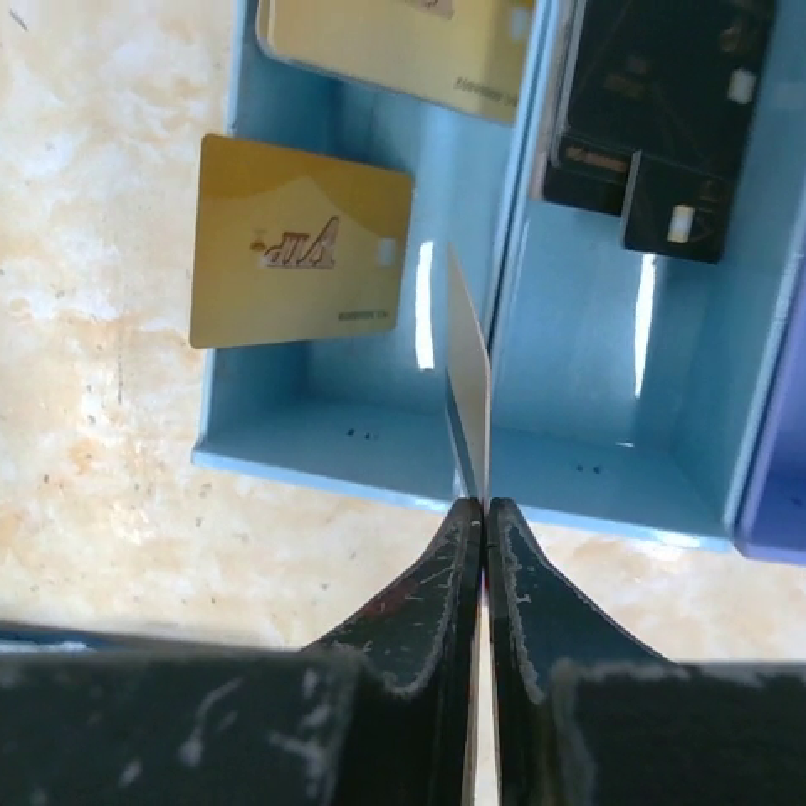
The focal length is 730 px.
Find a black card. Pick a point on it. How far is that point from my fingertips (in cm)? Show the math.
Where the fingertips would meet: at (486, 508), depth ≈ 14.9 cm
Black card: at (675, 197), depth ≈ 22.3 cm
Forward = object depth - fingertip depth = 22.3 - 14.9 = 7.4 cm
Right of the fingertips ≈ 5.6 cm
Down from the fingertips ≈ -8.5 cm
Total distance = √(forward² + right² + down²) = √(7.4² + 5.6² + (-8.5)²) = 12.6 cm
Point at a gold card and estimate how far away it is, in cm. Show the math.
Location: (299, 230)
Opposite edges: (295, 339), (307, 153)
Size in the image = √((307 - 295)² + (339 - 153)²) = 186 px
Physical size ≈ 5.3 cm
Depth = focal length · physical size / size in the image = 730 · 5.3 / 186 = 20.8 cm
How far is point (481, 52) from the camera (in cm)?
20.8
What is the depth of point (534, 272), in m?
0.258
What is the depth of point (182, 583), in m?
0.290
